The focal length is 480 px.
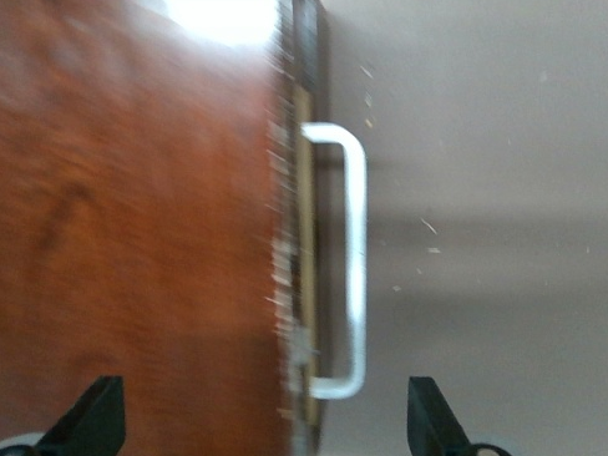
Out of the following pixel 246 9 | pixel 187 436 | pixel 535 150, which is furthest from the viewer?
pixel 535 150

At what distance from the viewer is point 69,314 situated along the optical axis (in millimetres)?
250

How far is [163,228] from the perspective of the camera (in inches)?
9.11

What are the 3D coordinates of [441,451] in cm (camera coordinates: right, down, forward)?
(3.3, 5.3, 11.7)

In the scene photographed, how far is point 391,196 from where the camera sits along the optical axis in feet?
1.39

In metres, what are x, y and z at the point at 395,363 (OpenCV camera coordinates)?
(0.086, 0.127, 0.461)

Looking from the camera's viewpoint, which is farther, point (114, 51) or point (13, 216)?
point (13, 216)

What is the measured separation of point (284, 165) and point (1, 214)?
0.15 metres

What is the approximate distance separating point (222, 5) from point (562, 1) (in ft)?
0.98

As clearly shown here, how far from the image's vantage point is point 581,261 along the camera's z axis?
41.5 centimetres

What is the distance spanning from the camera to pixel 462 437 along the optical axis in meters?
0.12

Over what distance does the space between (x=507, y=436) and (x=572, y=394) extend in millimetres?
72

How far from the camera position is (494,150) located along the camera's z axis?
40.2 cm

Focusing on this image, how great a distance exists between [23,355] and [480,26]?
1.284 ft

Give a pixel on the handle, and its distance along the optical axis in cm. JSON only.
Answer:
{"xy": [355, 257], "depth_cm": 28.8}

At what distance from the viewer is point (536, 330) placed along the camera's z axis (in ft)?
1.43

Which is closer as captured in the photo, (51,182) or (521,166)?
(51,182)

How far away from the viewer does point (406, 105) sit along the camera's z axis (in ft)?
1.32
